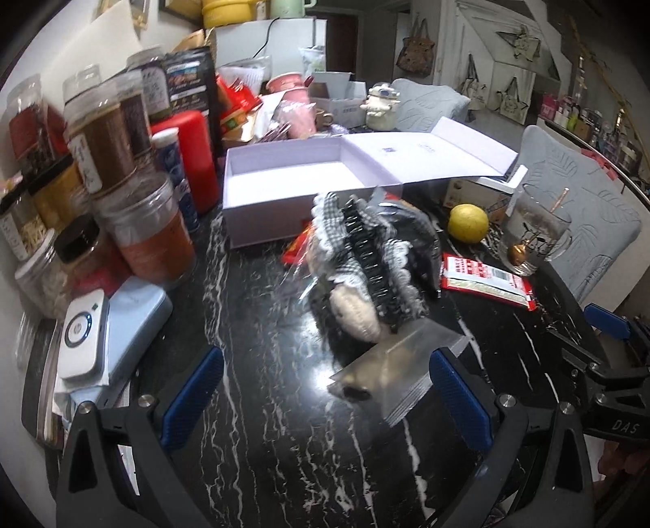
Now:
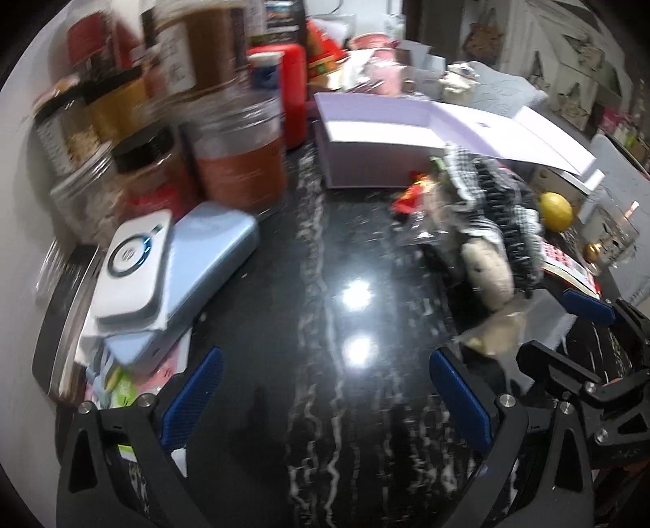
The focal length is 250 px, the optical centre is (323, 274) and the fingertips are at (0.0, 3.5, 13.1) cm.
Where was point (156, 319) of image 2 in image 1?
[101, 377]
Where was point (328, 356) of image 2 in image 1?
[225, 398]
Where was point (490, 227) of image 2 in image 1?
[352, 271]
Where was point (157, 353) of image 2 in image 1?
[107, 402]
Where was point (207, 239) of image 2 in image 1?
[131, 311]
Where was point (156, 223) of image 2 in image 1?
[93, 302]
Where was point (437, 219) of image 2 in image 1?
[311, 269]
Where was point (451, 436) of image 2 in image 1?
[338, 461]
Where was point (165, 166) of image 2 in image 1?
[95, 252]
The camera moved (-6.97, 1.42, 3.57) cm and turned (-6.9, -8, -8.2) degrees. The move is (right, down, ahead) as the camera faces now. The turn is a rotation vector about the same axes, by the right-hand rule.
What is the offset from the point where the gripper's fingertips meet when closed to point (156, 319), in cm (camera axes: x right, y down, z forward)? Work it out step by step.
In image 1: (101, 377)
Lens distortion: too large to triangulate
Depth by eye ~ 13.3 cm
Right of the camera ~ -10.8 cm
Down from the camera ~ 2.9 cm
From the fingertips = (right, down, depth) - fingertips = (-10.8, 2.9, 13.3) - (0.0, 3.5, 13.1) = (-10.8, -0.6, 0.2) cm
Between the fingers? no
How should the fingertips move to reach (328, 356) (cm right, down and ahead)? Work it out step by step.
In image 1: (225, 398)
Lens distortion: too large to triangulate
Depth by eye ~ 15.8 cm
Right of the camera ~ 0.3 cm
Down from the camera ~ 5.4 cm
From the fingertips = (right, down, depth) - fingertips = (0.3, 5.4, 15.8) - (0.0, 3.5, 13.1) = (0.3, 1.9, 2.7) cm
Between the fingers? no
